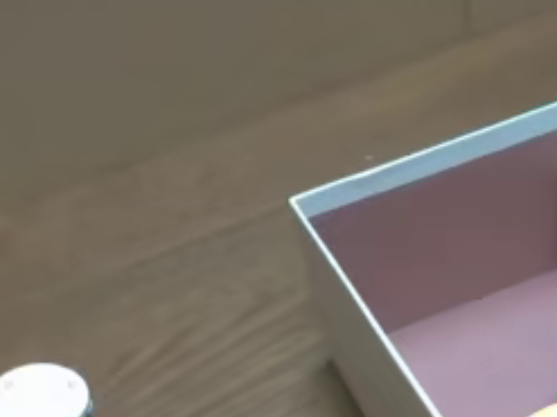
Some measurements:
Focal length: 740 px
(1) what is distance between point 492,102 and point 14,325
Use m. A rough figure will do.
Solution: Estimated: 0.36m.
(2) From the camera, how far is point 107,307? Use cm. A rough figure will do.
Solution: About 43cm.
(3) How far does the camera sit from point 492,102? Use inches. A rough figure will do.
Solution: Around 21in.
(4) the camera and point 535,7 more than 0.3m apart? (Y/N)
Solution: Y
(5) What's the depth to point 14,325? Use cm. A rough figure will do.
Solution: 44cm from the camera.
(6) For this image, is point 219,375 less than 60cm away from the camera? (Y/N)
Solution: Y
